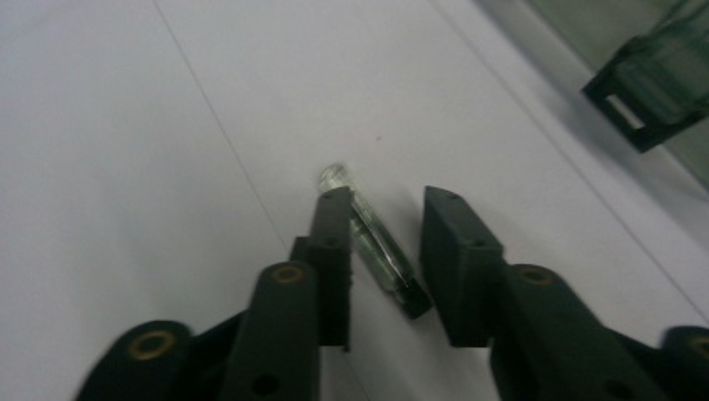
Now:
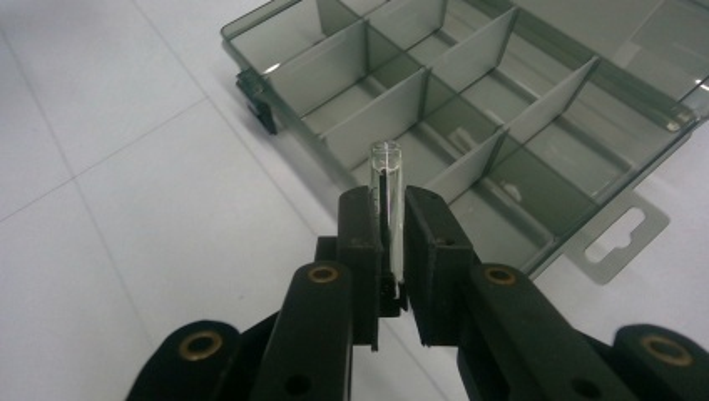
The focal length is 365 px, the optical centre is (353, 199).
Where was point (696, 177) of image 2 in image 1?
out of view
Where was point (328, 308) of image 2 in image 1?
on the gripper
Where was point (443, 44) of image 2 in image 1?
out of view
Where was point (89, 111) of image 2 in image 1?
out of view
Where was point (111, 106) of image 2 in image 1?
out of view
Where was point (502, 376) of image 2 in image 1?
on the gripper
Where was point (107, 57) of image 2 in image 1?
out of view
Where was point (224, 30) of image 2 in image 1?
out of view
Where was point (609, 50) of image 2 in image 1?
out of view
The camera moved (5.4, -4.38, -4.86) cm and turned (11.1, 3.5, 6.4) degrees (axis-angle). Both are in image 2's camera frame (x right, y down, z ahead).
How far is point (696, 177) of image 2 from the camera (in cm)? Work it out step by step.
In image 1: out of view, so can't triangulate
Estimated depth ≈ 18.2 cm
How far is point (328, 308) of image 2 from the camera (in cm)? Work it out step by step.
In image 1: it moves with the camera, so can't triangulate
Estimated depth ≈ 6.1 cm
